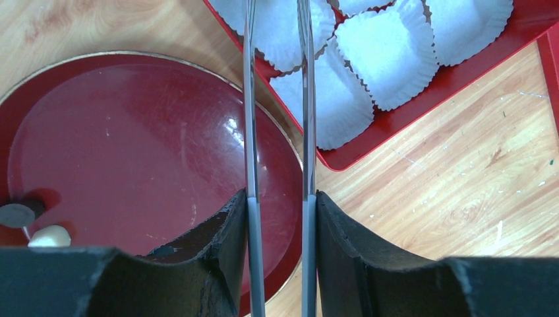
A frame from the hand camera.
For alignment with the round plate at column 132, row 146, is a left correction of the hand required? Answer: Yes
How far left/right must the TCP travel to sit in line with the red tray at column 474, row 75? Measure in cm. Answer: The lateral shift required before the jaws line up with the red tray at column 474, row 75 is 14.3 cm to the right.
Give the along-axis distance from the fingertip plane to the round plate at column 132, row 146. Measure in cm. Answer: Only counting the approach direction, the round plate at column 132, row 146 is forward of the fingertip plane by 9.6 cm.
